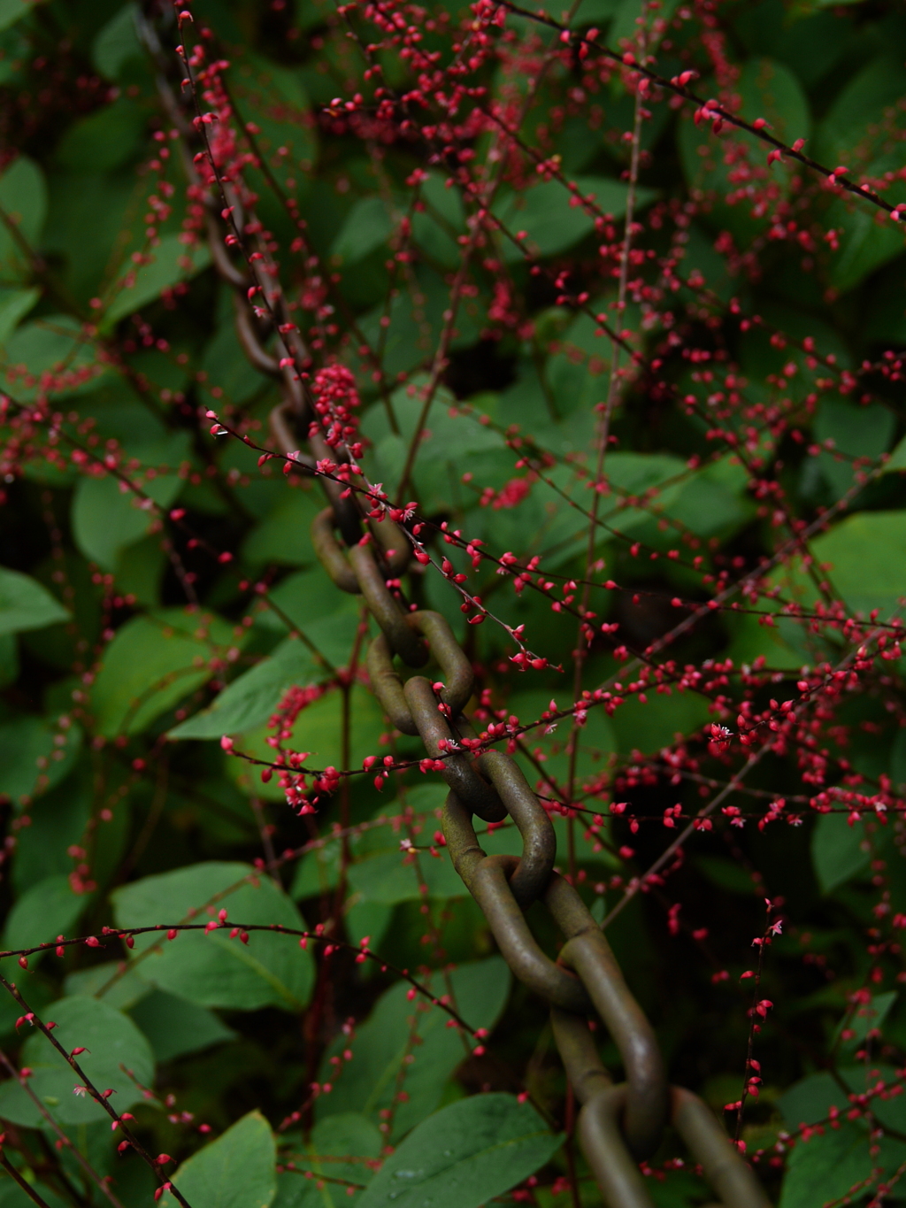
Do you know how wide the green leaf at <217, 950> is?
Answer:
The green leaf at <217, 950> measures 6 cm across.
